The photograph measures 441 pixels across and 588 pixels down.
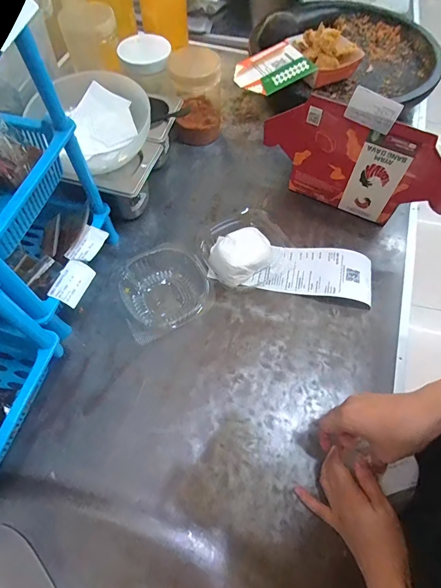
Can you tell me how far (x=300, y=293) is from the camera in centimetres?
51.3

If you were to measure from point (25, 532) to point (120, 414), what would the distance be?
0.149 m

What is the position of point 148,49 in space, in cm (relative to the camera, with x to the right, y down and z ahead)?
(-11.6, -39.3, 57.1)

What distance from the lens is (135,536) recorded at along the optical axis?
0.378 metres

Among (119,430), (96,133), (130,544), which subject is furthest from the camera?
(96,133)

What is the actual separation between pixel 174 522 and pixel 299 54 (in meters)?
0.737

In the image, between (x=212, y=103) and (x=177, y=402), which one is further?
(x=212, y=103)

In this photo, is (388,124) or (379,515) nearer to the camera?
(379,515)

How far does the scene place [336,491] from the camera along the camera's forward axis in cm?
36.8

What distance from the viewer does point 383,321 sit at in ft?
1.614

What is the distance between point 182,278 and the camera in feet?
1.718

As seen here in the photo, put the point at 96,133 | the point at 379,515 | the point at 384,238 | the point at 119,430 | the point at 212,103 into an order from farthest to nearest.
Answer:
1. the point at 212,103
2. the point at 384,238
3. the point at 96,133
4. the point at 119,430
5. the point at 379,515

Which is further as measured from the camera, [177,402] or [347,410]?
[177,402]

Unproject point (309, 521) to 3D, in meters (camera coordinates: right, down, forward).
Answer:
(0.097, 0.247, 0.386)

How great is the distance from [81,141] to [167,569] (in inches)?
21.18

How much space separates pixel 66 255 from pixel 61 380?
162 millimetres

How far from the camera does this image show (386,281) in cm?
51.9

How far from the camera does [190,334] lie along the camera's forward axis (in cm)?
48.8

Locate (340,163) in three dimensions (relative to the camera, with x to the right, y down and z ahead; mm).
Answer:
(172, -186, 507)

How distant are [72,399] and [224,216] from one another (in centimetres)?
34.4

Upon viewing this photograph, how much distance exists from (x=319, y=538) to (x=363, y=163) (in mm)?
462

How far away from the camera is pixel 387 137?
440 millimetres

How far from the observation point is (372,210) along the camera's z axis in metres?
0.553
